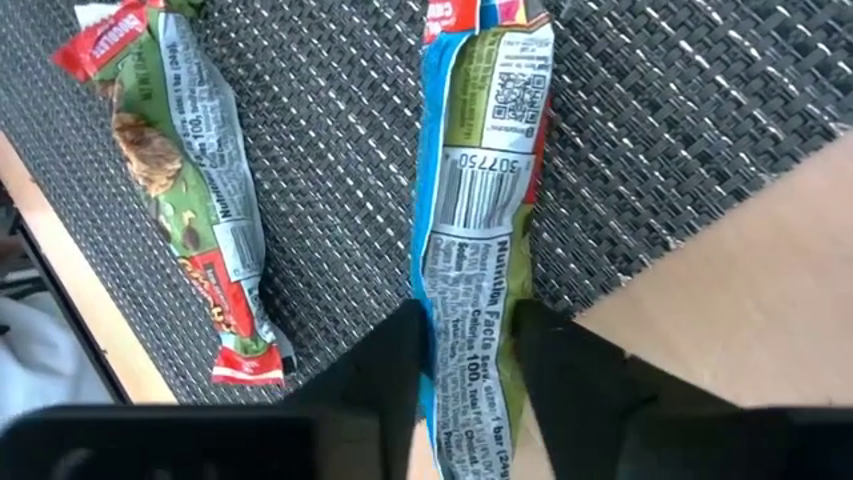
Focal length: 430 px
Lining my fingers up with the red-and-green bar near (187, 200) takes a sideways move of 0.089 m left.
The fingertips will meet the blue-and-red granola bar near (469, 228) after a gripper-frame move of 0.002 m left, 0.026 m up and 0.008 m back.
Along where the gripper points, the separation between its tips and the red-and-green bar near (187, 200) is 0.039 m.
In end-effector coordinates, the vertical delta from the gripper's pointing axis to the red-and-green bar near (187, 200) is 0.019 m up.
